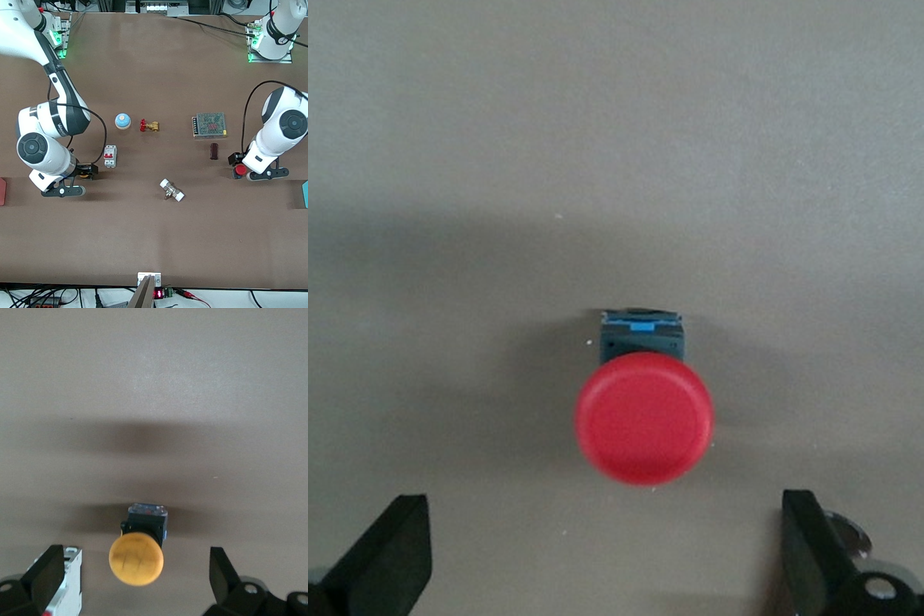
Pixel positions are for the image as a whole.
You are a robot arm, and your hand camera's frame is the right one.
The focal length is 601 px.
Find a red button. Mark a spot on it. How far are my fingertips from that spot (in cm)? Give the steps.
Where the fingertips would meet: pixel (608, 506), depth ≈ 16.4 cm
Red button: pixel (642, 418), depth ≈ 16.3 cm
Ahead = object depth - fingertip depth = 16.3 - 16.4 = -0.1 cm
Right of the fingertips ≈ 0.9 cm
Down from the fingertips ≈ -2.4 cm
Total distance = sqrt(ahead^2 + right^2 + down^2) = sqrt((-0.1)^2 + 0.9^2 + (-2.4)^2) = 2.6 cm
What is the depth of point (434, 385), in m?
0.236
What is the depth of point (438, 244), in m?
0.228
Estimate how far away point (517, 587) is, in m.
0.250
